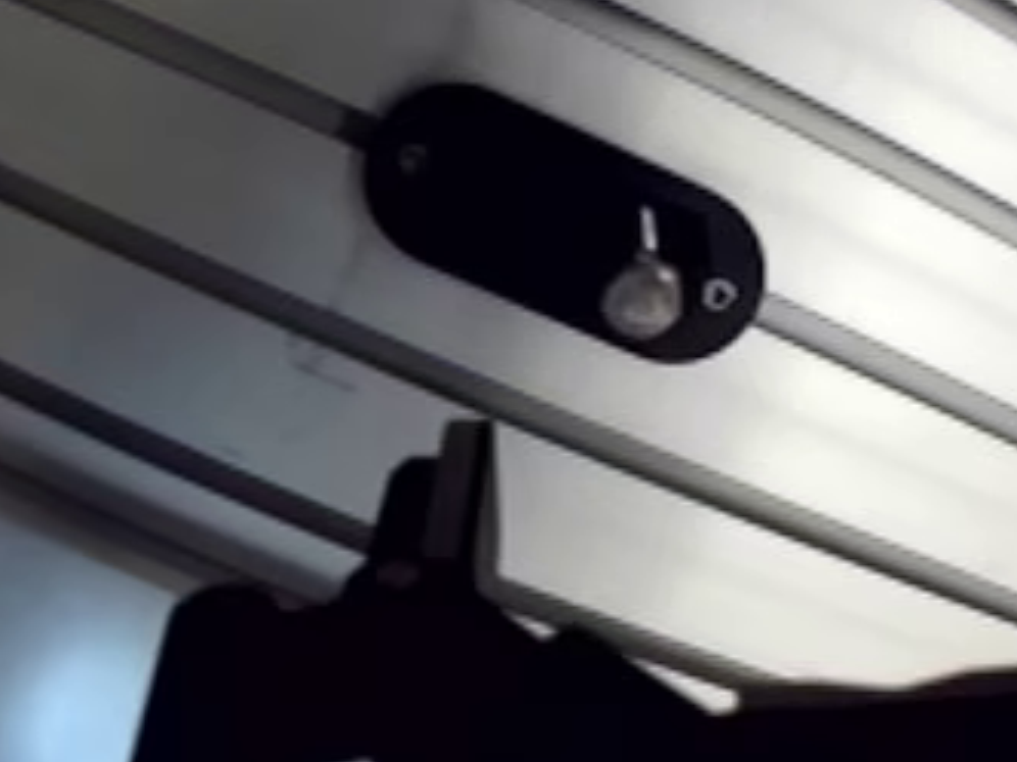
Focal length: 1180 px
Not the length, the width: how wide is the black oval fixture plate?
44 mm
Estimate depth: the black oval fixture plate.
280 mm
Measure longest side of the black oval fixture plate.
104 mm
